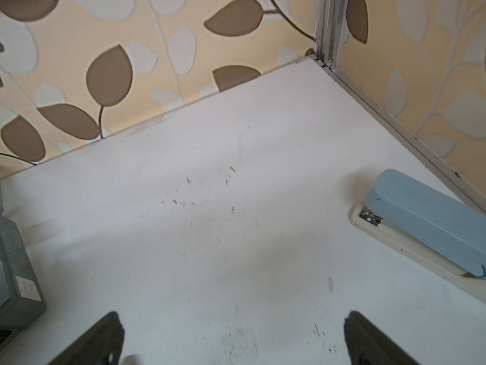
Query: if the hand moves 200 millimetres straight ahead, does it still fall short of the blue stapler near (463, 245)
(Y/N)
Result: N
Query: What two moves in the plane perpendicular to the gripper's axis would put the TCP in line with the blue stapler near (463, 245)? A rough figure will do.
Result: Right by 188 millimetres / down by 27 millimetres
